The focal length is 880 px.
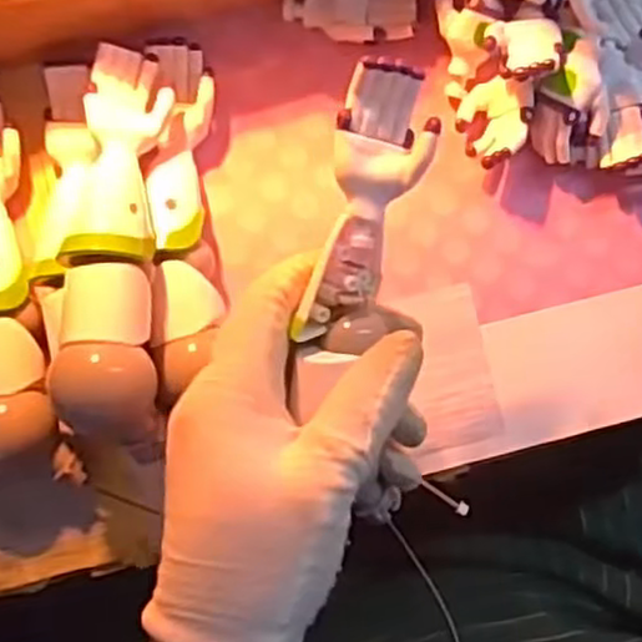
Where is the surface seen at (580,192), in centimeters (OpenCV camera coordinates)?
(11.6, -5.7, 38.1)

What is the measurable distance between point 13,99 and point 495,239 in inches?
8.26

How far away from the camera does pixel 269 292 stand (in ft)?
0.970

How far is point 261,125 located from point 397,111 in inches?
4.73

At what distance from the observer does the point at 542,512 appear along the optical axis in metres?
0.448

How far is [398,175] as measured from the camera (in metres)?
0.285

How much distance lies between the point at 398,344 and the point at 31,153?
0.639ft

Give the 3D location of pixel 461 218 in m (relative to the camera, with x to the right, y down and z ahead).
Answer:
(0.063, -0.045, 0.384)

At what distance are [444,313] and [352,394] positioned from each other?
114 millimetres

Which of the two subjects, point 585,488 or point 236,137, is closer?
point 236,137

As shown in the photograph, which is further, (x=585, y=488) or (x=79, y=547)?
(x=585, y=488)

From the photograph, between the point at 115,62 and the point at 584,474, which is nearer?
the point at 115,62

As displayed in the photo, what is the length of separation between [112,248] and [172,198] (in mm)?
38

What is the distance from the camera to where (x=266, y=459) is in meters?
0.271

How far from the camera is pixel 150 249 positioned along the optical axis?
350 millimetres

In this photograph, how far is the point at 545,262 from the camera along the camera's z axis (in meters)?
0.381

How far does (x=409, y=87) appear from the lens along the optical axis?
0.942 feet

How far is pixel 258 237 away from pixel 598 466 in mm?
215

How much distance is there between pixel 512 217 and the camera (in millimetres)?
382

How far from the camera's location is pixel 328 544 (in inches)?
10.53

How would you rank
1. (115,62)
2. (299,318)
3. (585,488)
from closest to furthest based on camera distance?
(299,318) → (115,62) → (585,488)

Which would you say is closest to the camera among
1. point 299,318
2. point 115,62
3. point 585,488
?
point 299,318

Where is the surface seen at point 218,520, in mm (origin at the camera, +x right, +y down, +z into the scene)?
(-29, 60, 267)
